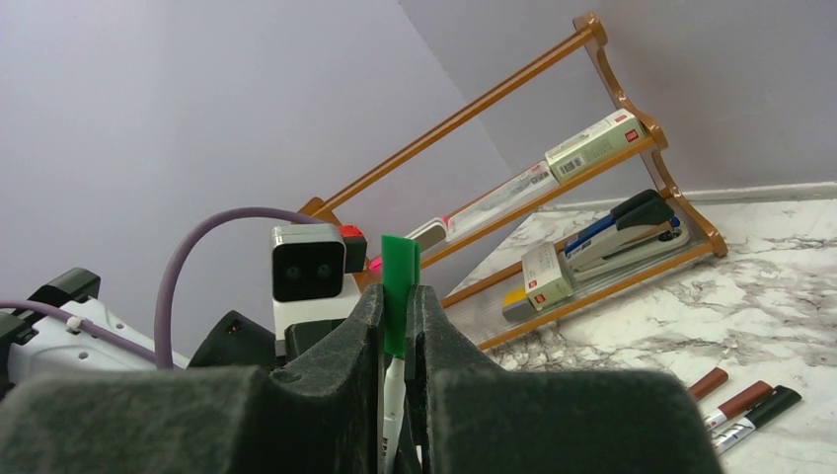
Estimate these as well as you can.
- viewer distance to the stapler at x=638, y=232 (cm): 54.7
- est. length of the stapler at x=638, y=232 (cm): 14.6
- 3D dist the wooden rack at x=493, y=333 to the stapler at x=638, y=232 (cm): 24.7
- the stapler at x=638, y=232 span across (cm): 7.7
